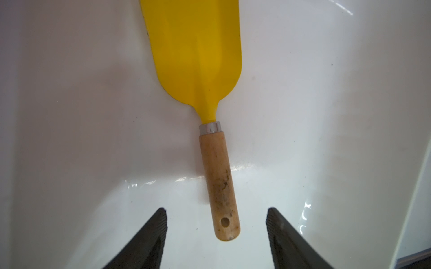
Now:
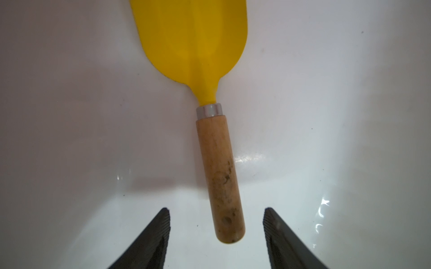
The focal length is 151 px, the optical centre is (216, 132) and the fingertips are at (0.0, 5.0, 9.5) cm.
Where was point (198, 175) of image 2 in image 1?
[197, 179]
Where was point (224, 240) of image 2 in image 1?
[223, 238]
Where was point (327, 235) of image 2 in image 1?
[310, 236]
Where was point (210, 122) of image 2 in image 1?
[211, 138]
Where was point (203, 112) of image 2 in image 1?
[205, 129]
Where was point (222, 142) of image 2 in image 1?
[221, 154]
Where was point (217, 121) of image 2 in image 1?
[217, 136]
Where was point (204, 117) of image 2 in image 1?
[206, 133]
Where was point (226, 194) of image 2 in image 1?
[224, 197]
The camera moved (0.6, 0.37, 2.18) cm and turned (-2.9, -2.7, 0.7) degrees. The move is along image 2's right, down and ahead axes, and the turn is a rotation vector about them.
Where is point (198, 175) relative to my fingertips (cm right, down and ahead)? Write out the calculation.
In image 1: (197, 179)
Lens distortion: small
With the camera's turn undone = (197, 179) rotated by (2.9, 2.7, -0.7) degrees = (205, 171)
Disparity in x = 205 - 198 = 7 px, too small to triangulate
Depth ≈ 12.6 cm
Right of the camera ≈ -1.5 cm
Down from the camera ≈ 3.3 cm
Offset = (right, down, depth) - fingertips = (-1.5, 3.3, 12.6) - (0.0, 5.0, 9.5) = (-1.5, -1.7, 3.1) cm
Is that point where the fingertips would close? no
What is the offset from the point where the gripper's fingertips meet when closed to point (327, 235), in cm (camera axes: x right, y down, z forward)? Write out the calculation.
In image 1: (310, 236)
Lens distortion: small
With the camera's turn undone = (310, 236) rotated by (2.9, 2.7, -0.7) degrees = (318, 227)
Disparity in x = 318 - 327 = -9 px, too small to triangulate
Depth ≈ 15.4 cm
Right of the camera ≈ 11.4 cm
Down from the camera ≈ 10.0 cm
Offset = (right, down, depth) - fingertips = (11.4, 10.0, 15.4) - (0.0, 5.0, 9.5) = (11.4, 5.0, 5.9) cm
Is that point where the fingertips would close? no
